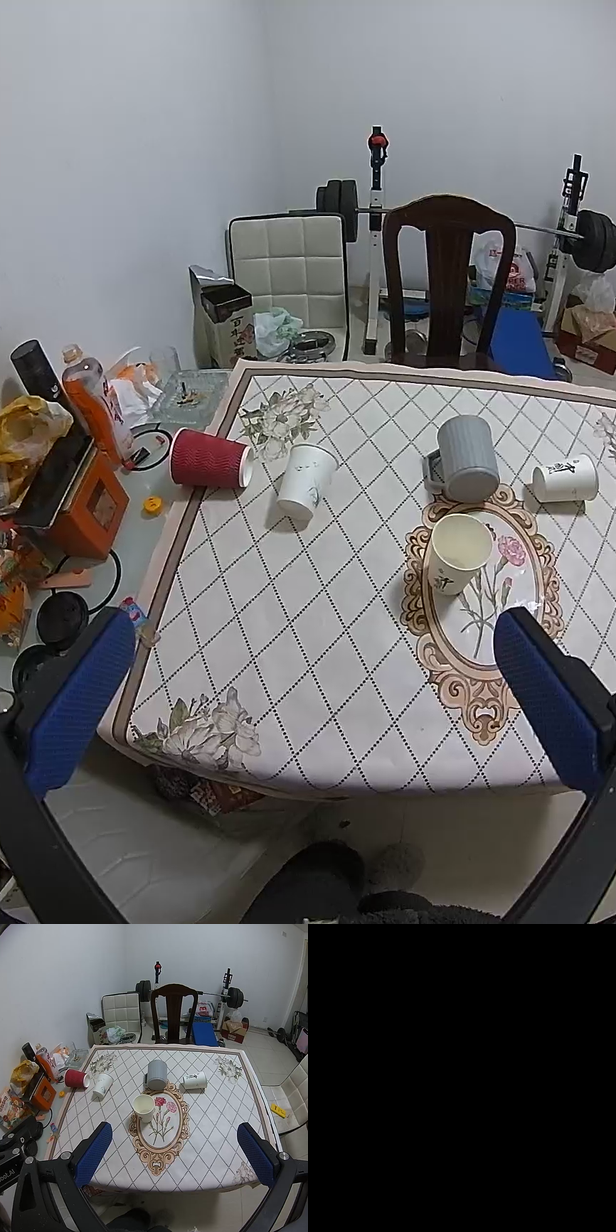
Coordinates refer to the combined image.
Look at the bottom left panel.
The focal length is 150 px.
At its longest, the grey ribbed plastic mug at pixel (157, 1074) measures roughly 12.5 cm.
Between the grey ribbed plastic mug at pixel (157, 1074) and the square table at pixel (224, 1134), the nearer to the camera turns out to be the square table.
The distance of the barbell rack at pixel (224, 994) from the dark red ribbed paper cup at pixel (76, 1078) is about 206.8 cm.
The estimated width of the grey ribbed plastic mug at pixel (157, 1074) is 8.3 cm.
